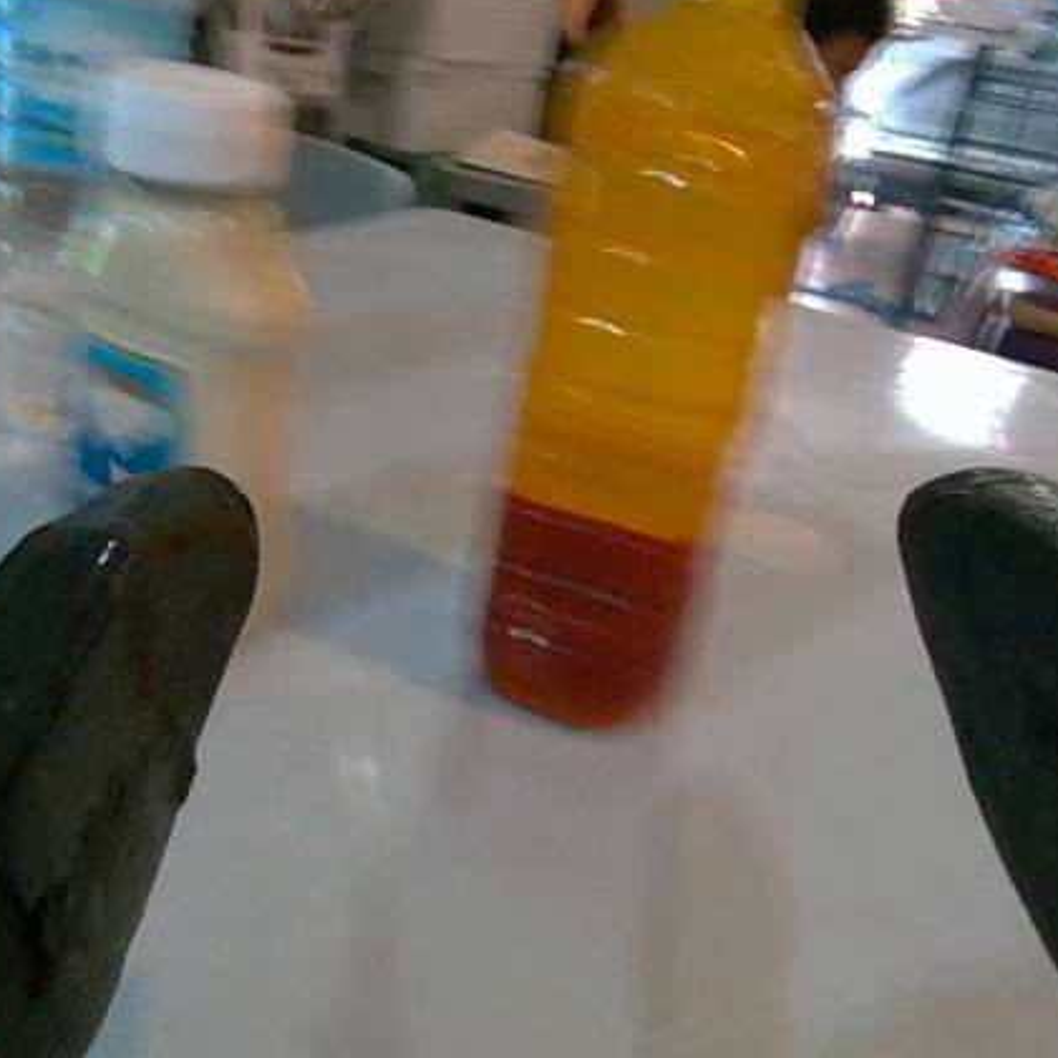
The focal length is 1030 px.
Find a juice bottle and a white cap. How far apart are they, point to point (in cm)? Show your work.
Juice bottle: at (688, 200), depth ≈ 20.6 cm
White cap: at (202, 127), depth ≈ 21.3 cm
Gap in the image plane ≈ 10.1 cm
Depth gap = 21.3 − 20.6 = 0.7 cm
Straight-line distance = √(gap in the image plane² + depth gap²) = √(10.1² + 0.7²) = 10.1 cm
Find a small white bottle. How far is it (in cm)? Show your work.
Pixel: (192, 303)
Edges: (79, 340), (303, 340)
Apparent size = 303 − 79 = 224 px
Physical size ≈ 5.1 cm
Distance = focal length × physical size / apparent size = 1030 × 5.1 / 224 = 23.5 cm
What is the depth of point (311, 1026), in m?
0.175
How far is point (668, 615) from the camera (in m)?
0.245
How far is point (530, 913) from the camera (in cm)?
20.4
